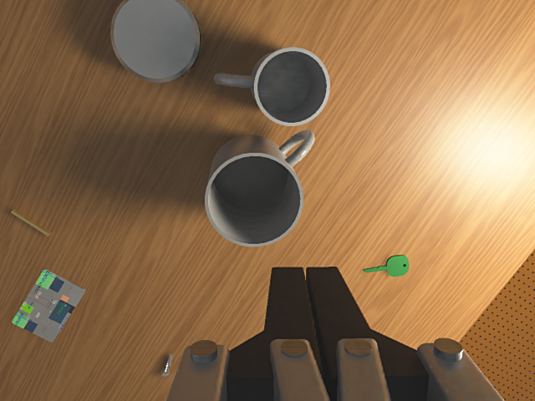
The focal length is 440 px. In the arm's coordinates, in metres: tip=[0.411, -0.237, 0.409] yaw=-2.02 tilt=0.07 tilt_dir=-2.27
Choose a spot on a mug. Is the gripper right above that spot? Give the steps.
Mug: at (286, 85)
Spot straight below the gripper: (250, 119)
Gap right in the image ≈ 0.039 m
Gap up in the image ≈ 0.036 m
Image right, in the arm's axes = (cos(yaw), sin(yaw)) = (cos(-2.02), sin(-2.02)) = (-0.434, -0.901)
Image up, in the arm's axes = (-sin(yaw), cos(yaw)) = (0.901, -0.434)
Move = gap right * image right + gap up * image up = 0.039 * (-0.434, -0.901) + 0.036 * (0.901, -0.434) = (0.016, -0.051) m
Goal = tip + move = (0.411, -0.237) + (0.016, -0.051) = (0.427, -0.288) m
Distance to move = sqrt(0.016^2 + (-0.051)^2) = 0.053 m
Lined up (within 0.02 m)? 0.053 >= 0.02, so no
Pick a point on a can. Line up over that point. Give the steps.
Can: at (155, 38)
Spot straight below the gripper: (250, 119)
Gap right in the image ≈ -0.090 m
Gap up in the image ≈ 0.081 m
Image right, in the arm's axes = (cos(yaw), sin(yaw)) = (cos(-2.02), sin(-2.02)) = (-0.434, -0.901)
Image up, in the arm's axes = (-sin(yaw), cos(yaw)) = (0.901, -0.434)
Move = gap right * image right + gap up * image up = -0.090 * (-0.434, -0.901) + 0.081 * (0.901, -0.434) = (0.112, 0.046) m
Goal = tip + move = (0.411, -0.237) + (0.112, 0.046) = (0.523, -0.191) m
Distance to move = sqrt(0.112^2 + 0.046^2) = 0.121 m
Lined up before moving (within 0.02 m)? 0.121 >= 0.02, so no
